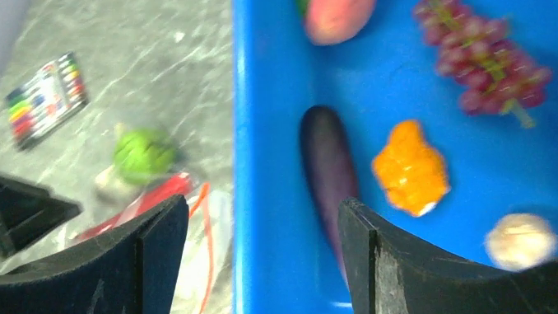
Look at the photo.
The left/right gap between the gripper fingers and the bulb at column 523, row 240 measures 7.9 in right.
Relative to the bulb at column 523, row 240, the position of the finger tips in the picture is higher.
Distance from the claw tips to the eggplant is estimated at 7.7 in.
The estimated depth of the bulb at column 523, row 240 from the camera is 11.0 in.
